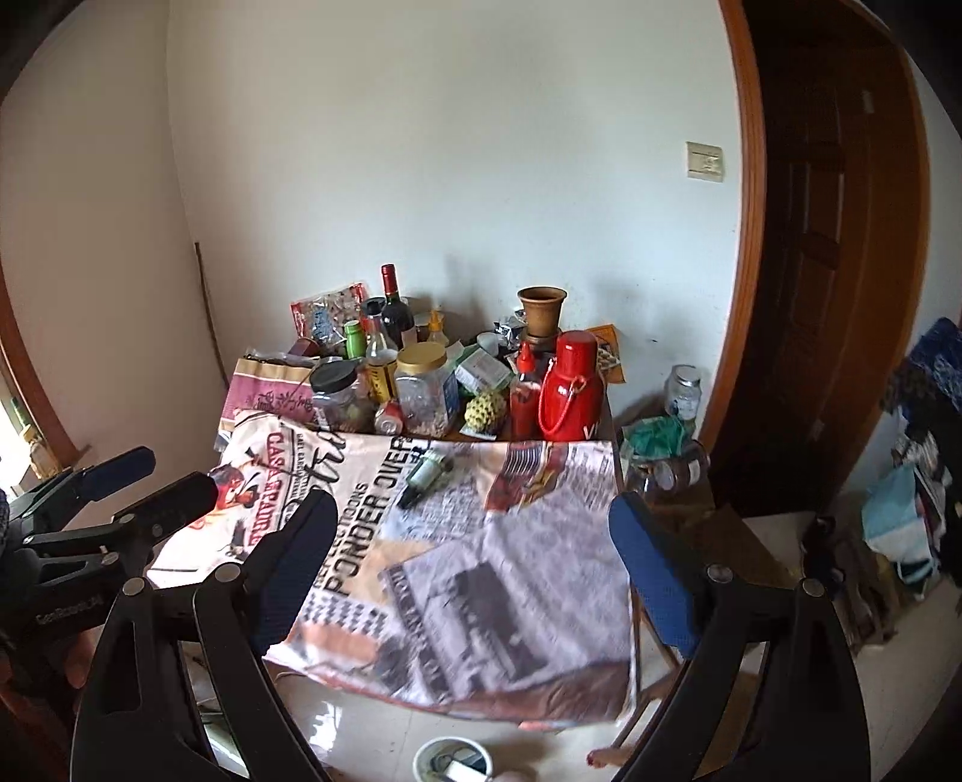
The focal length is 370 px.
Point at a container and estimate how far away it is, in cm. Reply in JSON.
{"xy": [425, 384], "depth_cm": 62.7}
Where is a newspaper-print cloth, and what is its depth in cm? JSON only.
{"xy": [482, 601], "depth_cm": 40.0}
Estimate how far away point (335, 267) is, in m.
0.848
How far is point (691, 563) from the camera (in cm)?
7.2
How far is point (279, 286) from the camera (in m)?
0.896
